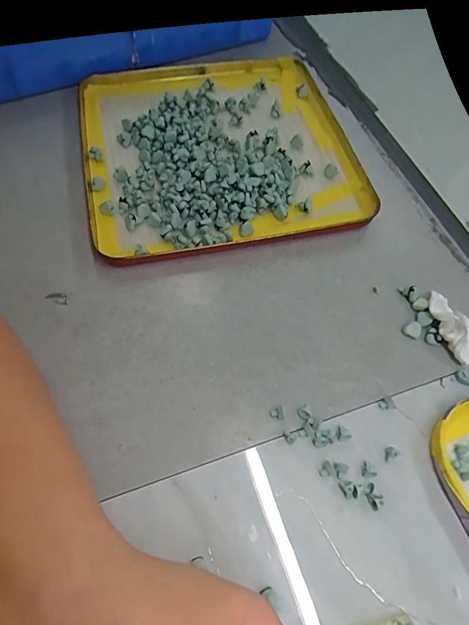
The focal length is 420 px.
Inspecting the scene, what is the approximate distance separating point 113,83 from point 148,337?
0.968 feet

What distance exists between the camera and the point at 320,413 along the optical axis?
27.5cm

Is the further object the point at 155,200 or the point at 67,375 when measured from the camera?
the point at 155,200

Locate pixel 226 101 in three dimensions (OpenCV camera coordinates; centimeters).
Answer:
(-0.8, -21.0, 41.8)

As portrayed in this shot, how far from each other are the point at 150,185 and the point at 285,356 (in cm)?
18.9

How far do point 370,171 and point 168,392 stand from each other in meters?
0.27

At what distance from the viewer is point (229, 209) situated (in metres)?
0.35

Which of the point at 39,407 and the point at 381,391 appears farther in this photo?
the point at 381,391

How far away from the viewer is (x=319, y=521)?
246 millimetres

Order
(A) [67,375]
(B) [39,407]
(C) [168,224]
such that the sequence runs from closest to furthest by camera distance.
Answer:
(B) [39,407]
(A) [67,375]
(C) [168,224]

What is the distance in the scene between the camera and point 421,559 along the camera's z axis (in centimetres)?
23.8

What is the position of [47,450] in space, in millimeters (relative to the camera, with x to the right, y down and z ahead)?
(-78, 57, 175)

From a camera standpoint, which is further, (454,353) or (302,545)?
(454,353)

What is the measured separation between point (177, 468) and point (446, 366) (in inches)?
7.80

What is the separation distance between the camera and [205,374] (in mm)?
291

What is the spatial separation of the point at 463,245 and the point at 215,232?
0.21 metres

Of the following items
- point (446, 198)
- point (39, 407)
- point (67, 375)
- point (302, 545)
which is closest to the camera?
point (39, 407)

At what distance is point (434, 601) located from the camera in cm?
22.9

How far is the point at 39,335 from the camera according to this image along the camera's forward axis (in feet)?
0.98

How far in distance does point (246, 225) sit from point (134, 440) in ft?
0.60

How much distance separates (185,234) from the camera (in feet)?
1.09

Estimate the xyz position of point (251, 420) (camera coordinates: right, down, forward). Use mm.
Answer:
(11, 70, 273)

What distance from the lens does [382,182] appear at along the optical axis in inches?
14.90
